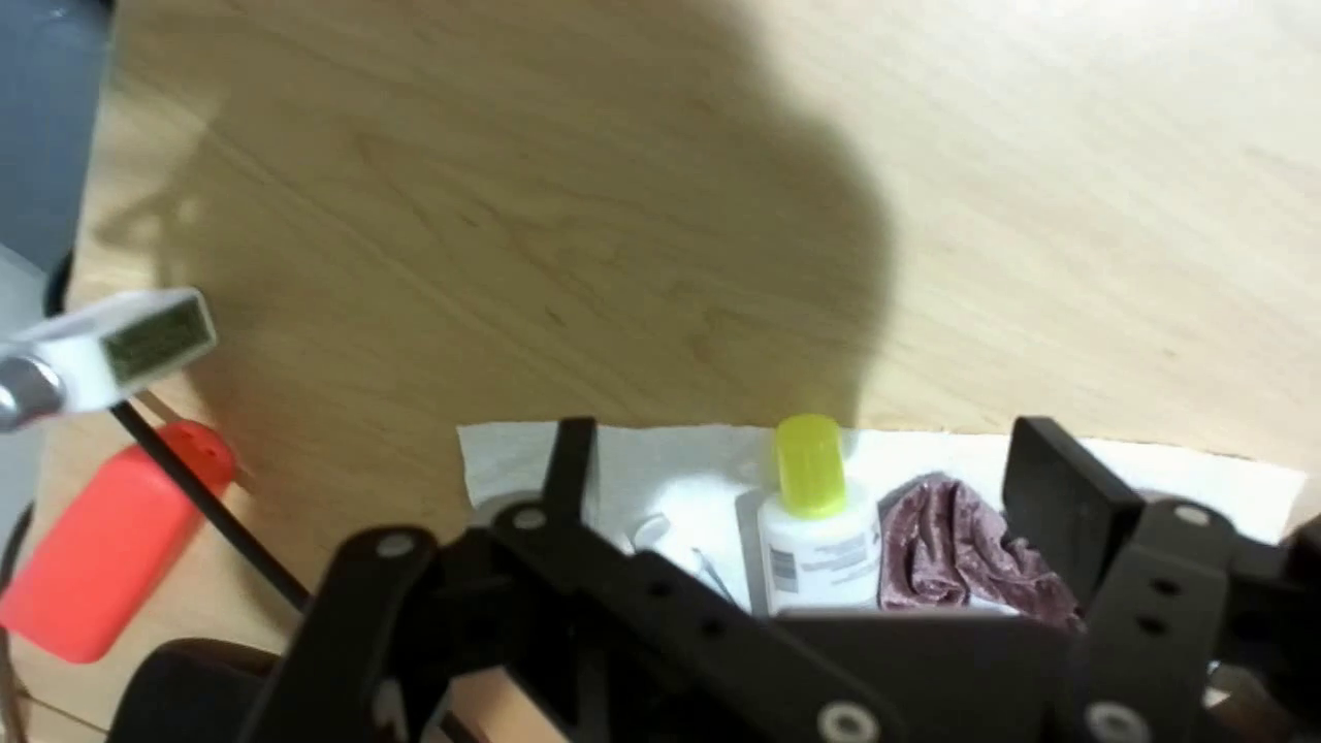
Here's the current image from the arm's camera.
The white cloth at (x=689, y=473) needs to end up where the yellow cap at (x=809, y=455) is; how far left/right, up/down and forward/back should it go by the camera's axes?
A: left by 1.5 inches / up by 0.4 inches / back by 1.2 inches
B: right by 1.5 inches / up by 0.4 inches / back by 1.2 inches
B: right by 1.5 inches / up by 0.4 inches / back by 1.2 inches
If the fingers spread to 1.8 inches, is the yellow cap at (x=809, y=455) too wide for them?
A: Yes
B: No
B: No
